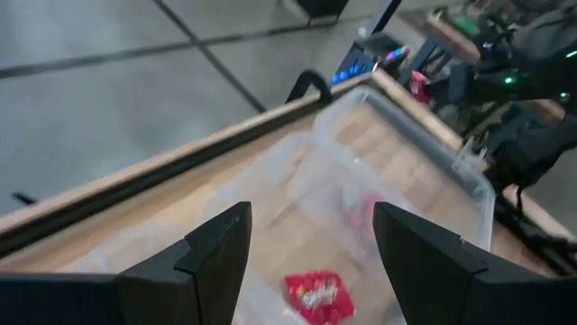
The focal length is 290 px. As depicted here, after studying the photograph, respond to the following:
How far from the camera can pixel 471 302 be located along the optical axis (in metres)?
0.059

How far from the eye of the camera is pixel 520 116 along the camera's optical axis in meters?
1.392

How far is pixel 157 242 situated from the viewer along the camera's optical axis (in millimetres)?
356

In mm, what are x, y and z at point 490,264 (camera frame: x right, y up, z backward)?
(43, -21, -62)

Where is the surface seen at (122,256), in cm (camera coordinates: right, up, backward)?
(-19.3, -10.5, -33.1)

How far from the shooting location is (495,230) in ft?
2.020

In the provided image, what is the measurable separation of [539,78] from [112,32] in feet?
7.061

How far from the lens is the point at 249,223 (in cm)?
9.9

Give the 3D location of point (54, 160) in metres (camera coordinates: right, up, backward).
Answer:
(-0.991, 0.021, -1.212)

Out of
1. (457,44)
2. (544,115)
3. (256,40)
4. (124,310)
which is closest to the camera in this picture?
(124,310)

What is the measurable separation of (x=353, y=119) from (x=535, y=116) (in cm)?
119.4

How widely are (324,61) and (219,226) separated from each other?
2712 mm

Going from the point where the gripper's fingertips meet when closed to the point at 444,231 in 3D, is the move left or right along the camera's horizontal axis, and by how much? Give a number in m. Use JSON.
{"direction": "right", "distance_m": 0.033}

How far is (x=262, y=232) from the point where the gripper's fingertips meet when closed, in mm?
319

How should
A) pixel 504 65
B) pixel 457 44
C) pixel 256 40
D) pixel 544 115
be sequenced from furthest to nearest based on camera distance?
1. pixel 256 40
2. pixel 457 44
3. pixel 544 115
4. pixel 504 65

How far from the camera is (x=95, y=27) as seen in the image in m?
1.780

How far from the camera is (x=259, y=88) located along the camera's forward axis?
2021 mm

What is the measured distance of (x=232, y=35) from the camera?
2299mm

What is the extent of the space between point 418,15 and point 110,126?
4.190m

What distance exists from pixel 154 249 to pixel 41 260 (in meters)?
0.108

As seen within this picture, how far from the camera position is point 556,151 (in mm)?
530

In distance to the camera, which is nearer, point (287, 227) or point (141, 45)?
point (287, 227)

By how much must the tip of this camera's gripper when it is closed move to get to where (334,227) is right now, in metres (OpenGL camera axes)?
(0.059, -0.081, -0.357)

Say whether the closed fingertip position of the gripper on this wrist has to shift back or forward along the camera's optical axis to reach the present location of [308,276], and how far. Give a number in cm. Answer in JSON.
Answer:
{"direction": "forward", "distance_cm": 29.0}

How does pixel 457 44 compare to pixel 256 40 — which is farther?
pixel 256 40

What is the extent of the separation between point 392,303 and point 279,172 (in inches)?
10.28
